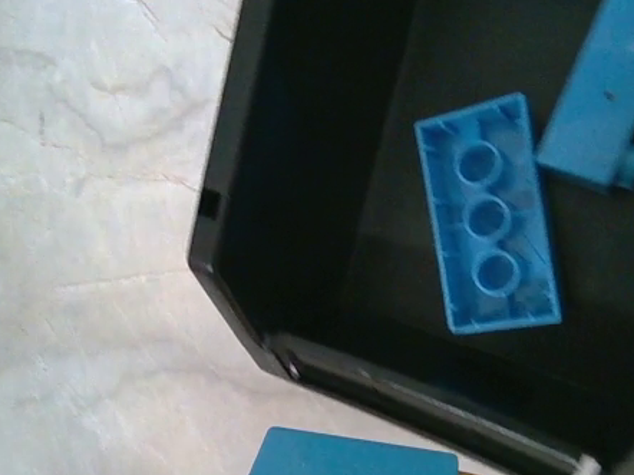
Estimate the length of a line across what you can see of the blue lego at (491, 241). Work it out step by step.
Actual size ≈ 6.4 cm
Edge pixels: (470, 108), (506, 329)
Size in the image = √((506 - 470)² + (329 - 108)²) = 224 px
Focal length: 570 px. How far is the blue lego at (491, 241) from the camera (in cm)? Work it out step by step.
Distance from the camera = focal length × actual size / size in the image = 570 × 6.4 / 224 = 16.3 cm
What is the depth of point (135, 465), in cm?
27.2
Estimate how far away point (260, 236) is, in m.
0.15
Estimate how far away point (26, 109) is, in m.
0.28
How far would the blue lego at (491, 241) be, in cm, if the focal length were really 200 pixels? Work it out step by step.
Distance from the camera = focal length × actual size / size in the image = 200 × 6.4 / 224 = 5.7 cm
